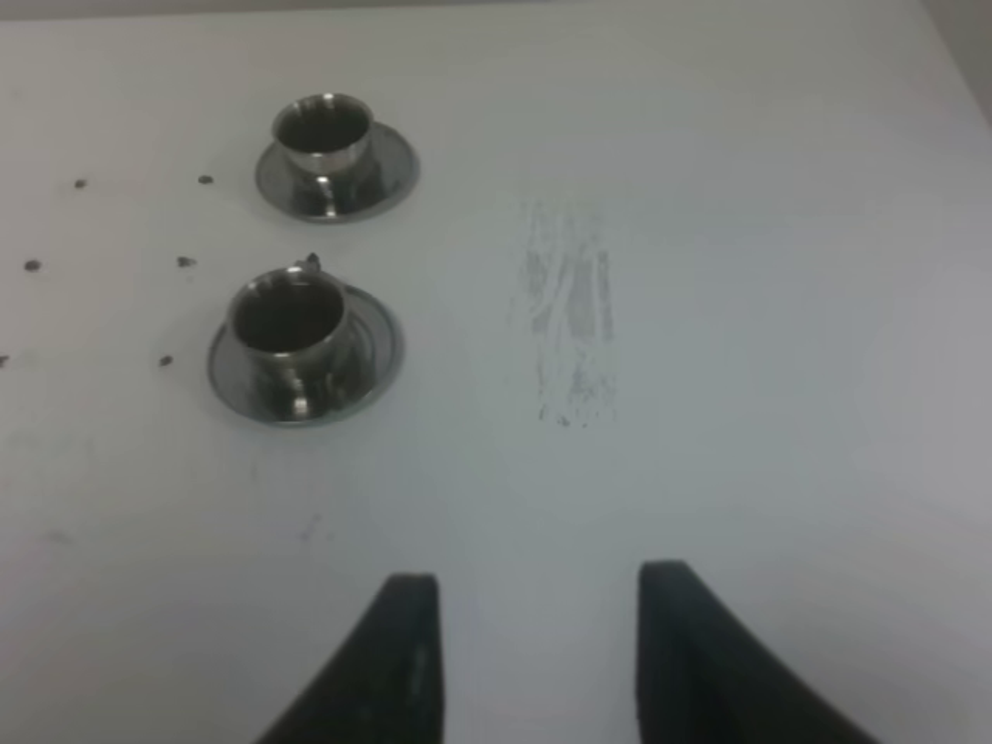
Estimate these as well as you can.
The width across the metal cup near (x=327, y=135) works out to 5.5 cm.
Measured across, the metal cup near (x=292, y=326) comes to 5.0 cm.
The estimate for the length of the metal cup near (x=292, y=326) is 7.4 cm.
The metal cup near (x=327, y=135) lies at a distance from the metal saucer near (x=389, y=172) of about 4.1 cm.
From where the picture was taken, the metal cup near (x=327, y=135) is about 55.2 cm away.
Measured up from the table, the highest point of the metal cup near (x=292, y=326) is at 4.1 cm.
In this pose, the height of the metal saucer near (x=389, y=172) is 1.5 cm.
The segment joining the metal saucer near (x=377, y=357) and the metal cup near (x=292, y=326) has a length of 4.4 cm.
